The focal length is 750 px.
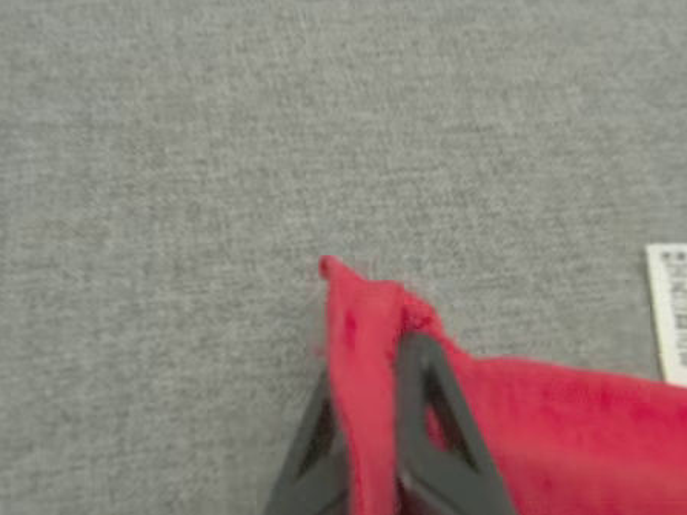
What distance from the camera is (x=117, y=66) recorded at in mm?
143

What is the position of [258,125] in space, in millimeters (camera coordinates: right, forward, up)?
(-14, 136, 23)

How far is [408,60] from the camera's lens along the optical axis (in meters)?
0.148

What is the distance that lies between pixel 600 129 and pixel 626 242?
26 mm

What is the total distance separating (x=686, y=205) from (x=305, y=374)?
74mm

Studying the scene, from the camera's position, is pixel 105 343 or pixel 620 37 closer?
pixel 105 343

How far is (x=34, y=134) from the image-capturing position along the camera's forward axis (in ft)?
0.435

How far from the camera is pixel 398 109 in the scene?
5.49 inches

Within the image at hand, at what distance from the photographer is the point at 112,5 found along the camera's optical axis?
0.154m

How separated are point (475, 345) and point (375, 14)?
0.078 metres

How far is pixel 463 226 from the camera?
0.407 ft

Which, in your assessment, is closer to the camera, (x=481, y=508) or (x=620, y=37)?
(x=481, y=508)

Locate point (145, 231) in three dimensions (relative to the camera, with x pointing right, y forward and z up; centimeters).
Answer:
(-3.1, 12.1, 0.4)

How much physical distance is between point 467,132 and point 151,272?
61 mm

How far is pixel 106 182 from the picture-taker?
127 mm

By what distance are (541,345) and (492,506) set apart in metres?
0.045

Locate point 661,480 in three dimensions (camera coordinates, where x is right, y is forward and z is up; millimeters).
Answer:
(42, 94, -29)

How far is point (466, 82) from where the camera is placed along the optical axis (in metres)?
0.145

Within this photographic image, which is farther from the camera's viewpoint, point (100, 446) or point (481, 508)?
point (100, 446)

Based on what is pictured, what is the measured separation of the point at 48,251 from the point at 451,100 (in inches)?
2.95

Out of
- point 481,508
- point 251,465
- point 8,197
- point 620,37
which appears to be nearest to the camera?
point 481,508

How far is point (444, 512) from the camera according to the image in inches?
2.81

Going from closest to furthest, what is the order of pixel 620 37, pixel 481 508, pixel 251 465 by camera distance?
pixel 481 508, pixel 251 465, pixel 620 37
